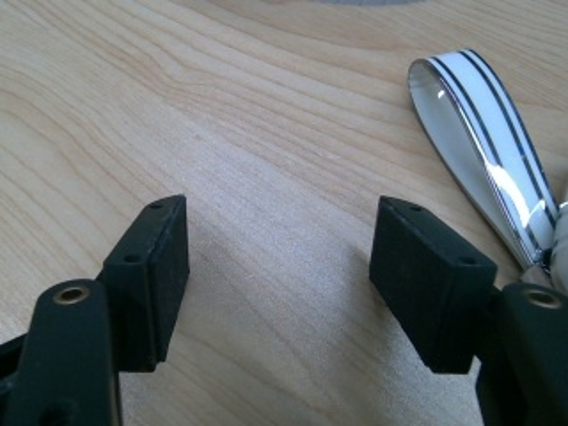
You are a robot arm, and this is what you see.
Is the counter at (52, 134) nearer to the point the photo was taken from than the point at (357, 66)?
Yes
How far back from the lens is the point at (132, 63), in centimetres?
14.6 centimetres
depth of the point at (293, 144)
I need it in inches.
5.2 inches
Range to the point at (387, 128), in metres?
0.138 metres
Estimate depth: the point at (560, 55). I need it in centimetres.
16.4 centimetres
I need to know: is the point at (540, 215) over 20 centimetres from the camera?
No
